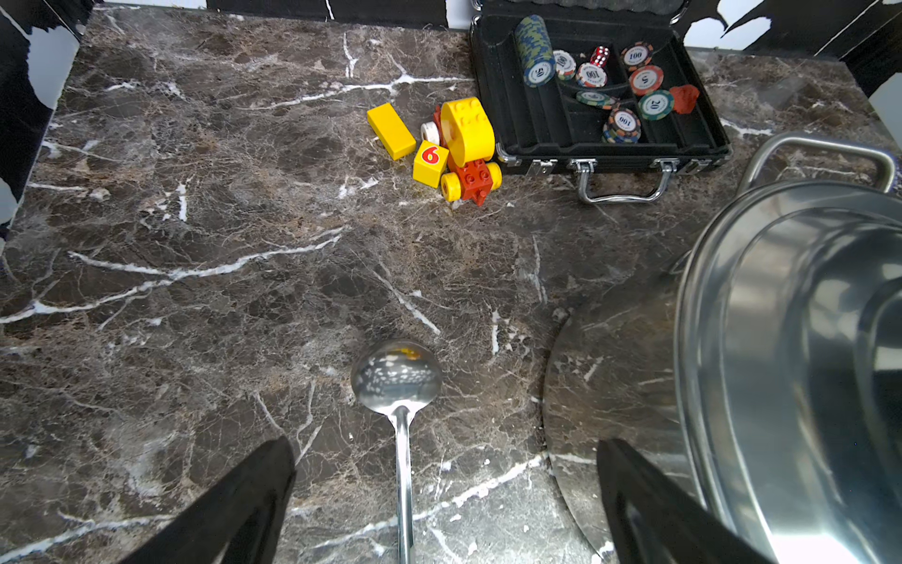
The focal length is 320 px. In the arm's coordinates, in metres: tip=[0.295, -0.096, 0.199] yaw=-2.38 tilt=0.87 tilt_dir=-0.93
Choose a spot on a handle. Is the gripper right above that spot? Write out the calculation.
Handle: pixel (402, 414)
Spot straight below the gripper: (412, 427)
Error right in the picture ≈ -0.009 m
Error up in the picture ≈ 0.009 m
Picture right, in the arm's axes = (cos(yaw), sin(yaw)) = (cos(-2.38), sin(-2.38)) = (-0.724, -0.690)
Picture up, in the arm's axes = (-sin(yaw), cos(yaw)) = (0.690, -0.724)
Move = error right * picture right + error up * picture up = -0.009 * (-0.724, -0.690) + 0.009 * (0.690, -0.724) = (0.013, 0.000) m
New position = tip + move = (0.295, -0.096) + (0.013, 0.000) = (0.308, -0.096) m
Distance to move = sqrt(0.013^2 + 0.000^2) = 0.013 m
Lined up (within 0.02 m)? 0.013 < 0.02, so yes
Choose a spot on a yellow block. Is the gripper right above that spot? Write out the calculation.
Yellow block: pixel (386, 124)
Spot straight below the gripper: (412, 427)
Error right in the picture ≈ -0.039 m
Error up in the picture ≈ 0.285 m
Picture right, in the arm's axes = (cos(yaw), sin(yaw)) = (cos(-2.38), sin(-2.38)) = (-0.724, -0.690)
Picture up, in the arm's axes = (-sin(yaw), cos(yaw)) = (0.690, -0.724)
Move = error right * picture right + error up * picture up = -0.039 * (-0.724, -0.690) + 0.285 * (0.690, -0.724) = (0.225, -0.179) m
New position = tip + move = (0.295, -0.096) + (0.225, -0.179) = (0.520, -0.275) m
Distance to move = sqrt(0.225^2 + (-0.179)^2) = 0.288 m
Lined up (within 0.02 m)? 0.288 >= 0.02, so no
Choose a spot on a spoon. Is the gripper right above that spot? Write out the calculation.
Spoon: pixel (396, 377)
Spot straight below the gripper: (412, 427)
Error right in the picture ≈ -0.016 m
Error up in the picture ≈ 0.033 m
Picture right, in the arm's axes = (cos(yaw), sin(yaw)) = (cos(-2.38), sin(-2.38)) = (-0.724, -0.690)
Picture up, in the arm's axes = (-sin(yaw), cos(yaw)) = (0.690, -0.724)
Move = error right * picture right + error up * picture up = -0.016 * (-0.724, -0.690) + 0.033 * (0.690, -0.724) = (0.034, -0.013) m
New position = tip + move = (0.295, -0.096) + (0.034, -0.013) = (0.329, -0.109) m
Distance to move = sqrt(0.034^2 + (-0.013)^2) = 0.036 m
Lined up (within 0.02 m)? 0.036 >= 0.02, so no
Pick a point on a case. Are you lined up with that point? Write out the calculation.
Case: pixel (565, 142)
Spot straight below the gripper: (412, 427)
Error right in the picture ≈ 0.167 m
Error up in the picture ≈ 0.282 m
Picture right, in the arm's axes = (cos(yaw), sin(yaw)) = (cos(-2.38), sin(-2.38)) = (-0.724, -0.690)
Picture up, in the arm's axes = (-sin(yaw), cos(yaw)) = (0.690, -0.724)
Move = error right * picture right + error up * picture up = 0.167 * (-0.724, -0.690) + 0.282 * (0.690, -0.724) = (0.074, -0.319) m
New position = tip + move = (0.295, -0.096) + (0.074, -0.319) = (0.369, -0.415) m
Distance to move = sqrt(0.074^2 + (-0.319)^2) = 0.327 m
Lined up (within 0.02 m)? 0.327 >= 0.02, so no
